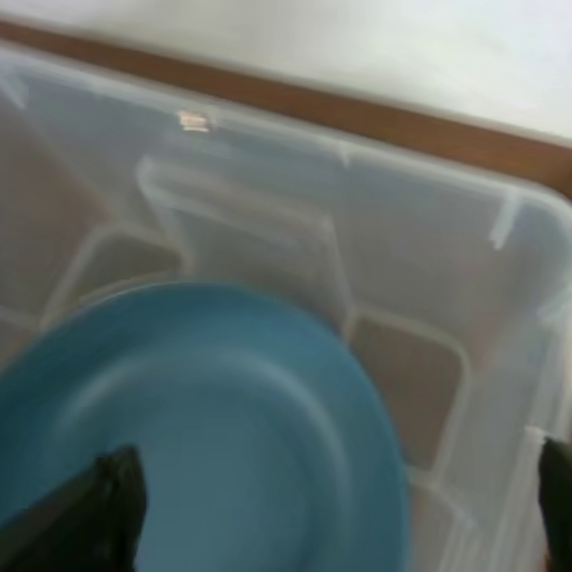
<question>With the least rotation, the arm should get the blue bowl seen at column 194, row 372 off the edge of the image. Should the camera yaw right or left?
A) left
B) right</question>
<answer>B) right</answer>
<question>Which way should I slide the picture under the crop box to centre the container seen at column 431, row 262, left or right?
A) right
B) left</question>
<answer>B) left</answer>
